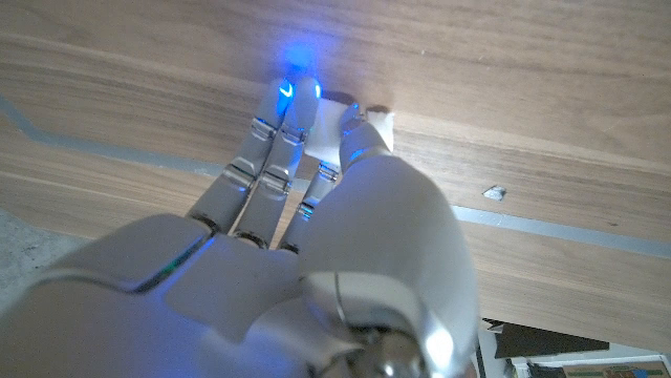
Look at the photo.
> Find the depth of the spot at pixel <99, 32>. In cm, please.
I'd estimate 15 cm.
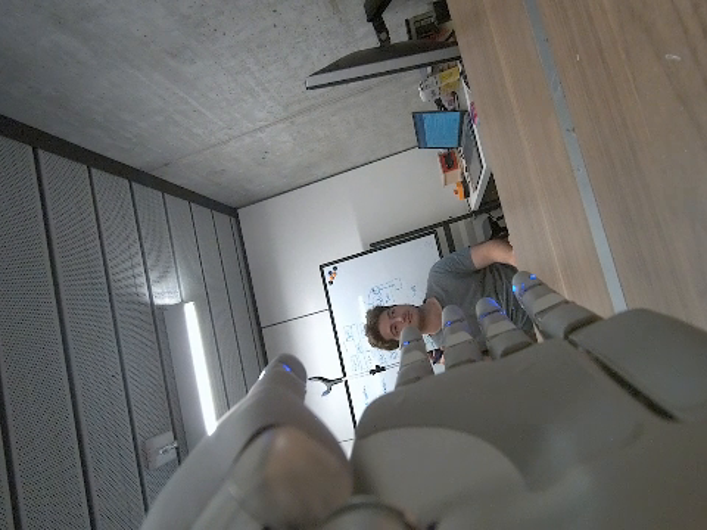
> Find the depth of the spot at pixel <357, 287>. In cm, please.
I'd estimate 211 cm.
